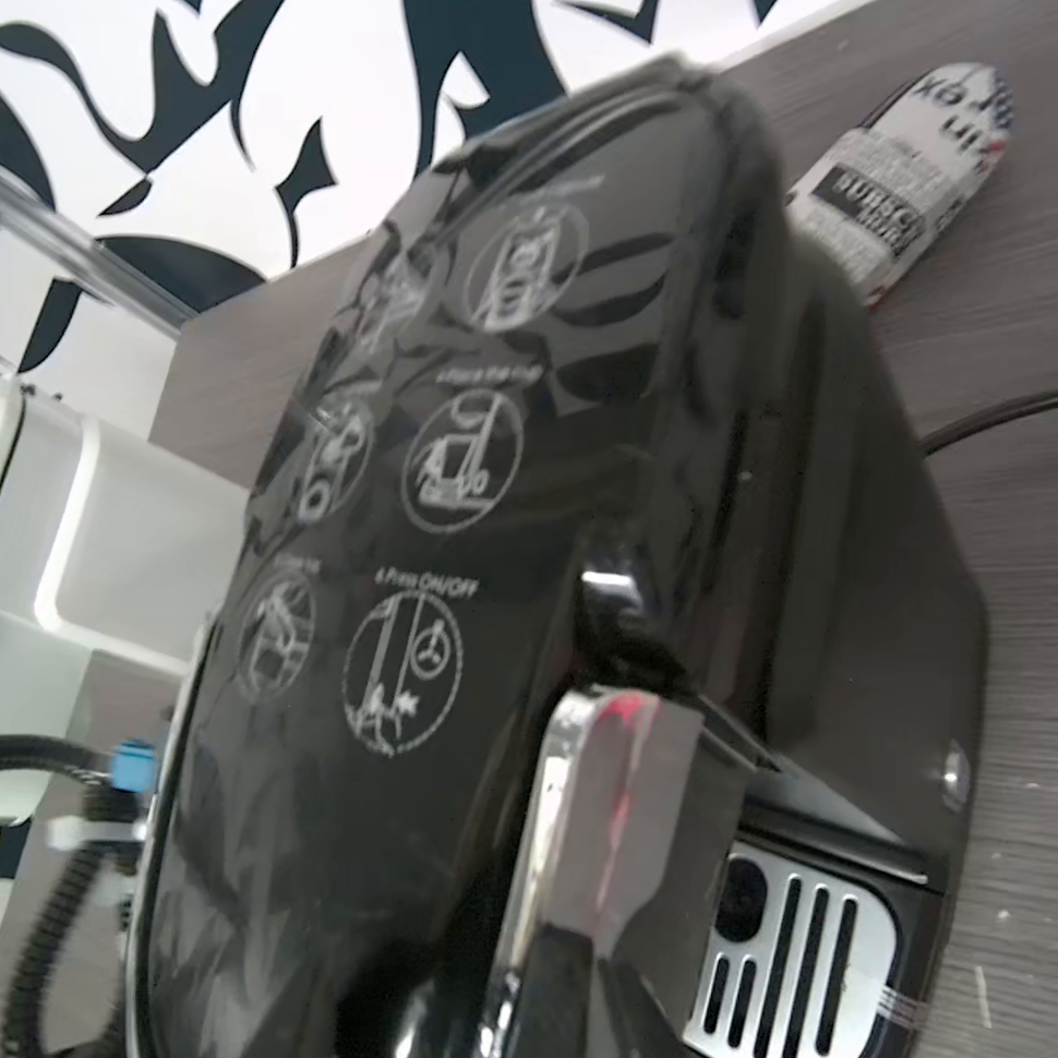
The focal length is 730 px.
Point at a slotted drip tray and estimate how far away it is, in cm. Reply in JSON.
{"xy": [788, 973], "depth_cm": 25.2}
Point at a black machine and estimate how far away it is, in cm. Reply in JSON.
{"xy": [436, 599], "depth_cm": 11.1}
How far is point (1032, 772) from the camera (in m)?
0.240
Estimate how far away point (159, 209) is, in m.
0.709
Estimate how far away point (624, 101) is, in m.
0.140
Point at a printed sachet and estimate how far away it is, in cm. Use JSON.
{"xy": [912, 179], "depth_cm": 28.6}
